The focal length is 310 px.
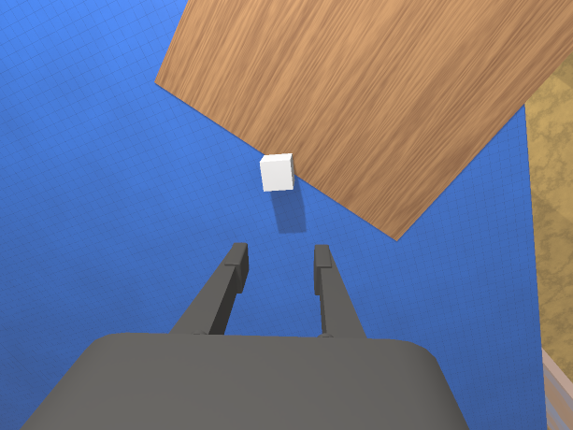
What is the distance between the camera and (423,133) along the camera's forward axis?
29.9 cm

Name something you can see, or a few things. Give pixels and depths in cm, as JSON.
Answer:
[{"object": "cube", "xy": [277, 172], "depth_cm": 29.7}]

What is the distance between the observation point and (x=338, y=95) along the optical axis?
292mm

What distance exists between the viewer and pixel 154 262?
1.272 feet

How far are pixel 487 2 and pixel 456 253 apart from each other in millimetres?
245

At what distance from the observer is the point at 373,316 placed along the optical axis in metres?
0.396

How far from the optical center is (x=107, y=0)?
279 mm

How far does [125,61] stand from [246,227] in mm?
200

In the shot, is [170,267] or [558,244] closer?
[170,267]

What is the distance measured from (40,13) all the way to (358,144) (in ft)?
1.029

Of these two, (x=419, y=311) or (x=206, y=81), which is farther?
(x=419, y=311)

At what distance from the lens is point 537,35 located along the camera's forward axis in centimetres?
25.9

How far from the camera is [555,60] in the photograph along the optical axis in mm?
265

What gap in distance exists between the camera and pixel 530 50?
0.264 m

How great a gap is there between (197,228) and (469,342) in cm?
38.5

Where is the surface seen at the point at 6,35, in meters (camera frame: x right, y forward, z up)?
(-0.259, 0.297, 0.166)

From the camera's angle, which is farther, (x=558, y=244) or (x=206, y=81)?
(x=558, y=244)

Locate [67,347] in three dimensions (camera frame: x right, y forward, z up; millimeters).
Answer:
(-320, 461, -194)
